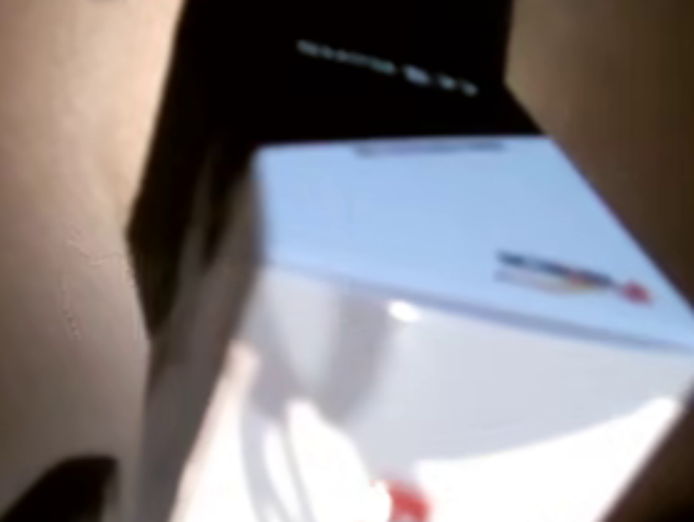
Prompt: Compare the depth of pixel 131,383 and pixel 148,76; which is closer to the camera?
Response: pixel 148,76

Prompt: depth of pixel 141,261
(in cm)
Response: 12.2 centimetres

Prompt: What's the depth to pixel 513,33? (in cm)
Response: 12.4 centimetres

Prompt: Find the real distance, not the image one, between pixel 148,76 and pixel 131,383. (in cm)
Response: 6.9 centimetres

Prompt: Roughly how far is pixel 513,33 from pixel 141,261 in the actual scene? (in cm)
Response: 8.1 centimetres

